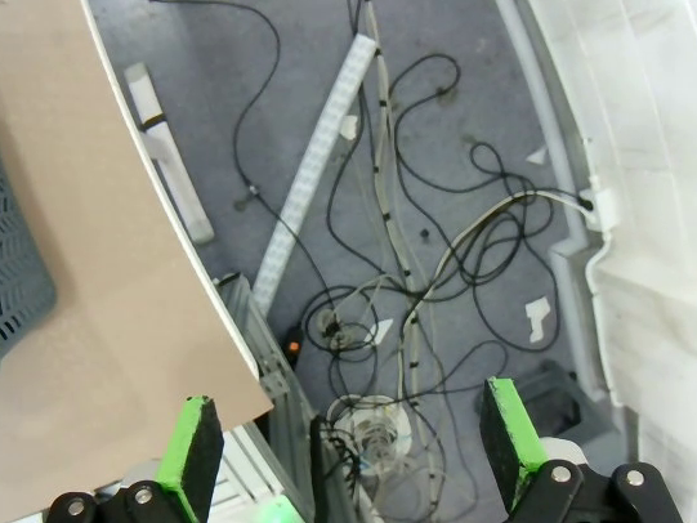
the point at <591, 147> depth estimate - 4.0 feet
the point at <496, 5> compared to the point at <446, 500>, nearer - The point at <496, 5>
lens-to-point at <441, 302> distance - 4.4 feet
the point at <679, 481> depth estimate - 3.8 feet
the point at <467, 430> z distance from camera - 4.8 feet
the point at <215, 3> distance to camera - 3.6 feet
